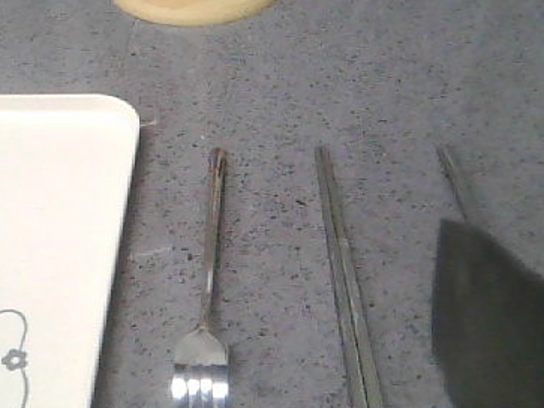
Query: How far off are the gripper fingertips from the fork handle at (219, 156)? I need it in inches. Spell it out.
Result: Thirteen inches.
Query: Would the tray at (15, 182) remain out ahead of the end effector after it moves 6 inches forward?
Result: Yep.
Query: Does the tray at (15, 182) appear on the right-hand side relative to the gripper?
Result: Nope.
